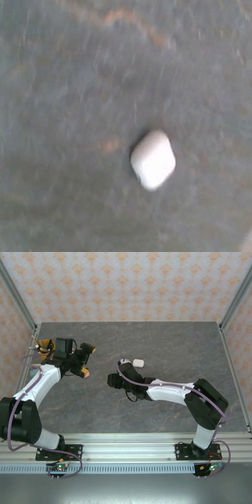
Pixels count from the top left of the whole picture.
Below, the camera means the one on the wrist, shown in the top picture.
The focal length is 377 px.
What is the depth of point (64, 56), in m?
0.26
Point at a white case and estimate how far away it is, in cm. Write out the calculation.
Location: (153, 158)
Opposite edges: (136, 176), (169, 143)
Size in pixels = √((169 − 136)² + (176 − 143)²) = 47 px
Actual size ≈ 4.4 cm
Depth = focal length × actual size ÷ size in pixels = 377 × 4.4 ÷ 47 = 35.3 cm
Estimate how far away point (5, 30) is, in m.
0.22
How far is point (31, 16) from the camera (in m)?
0.23
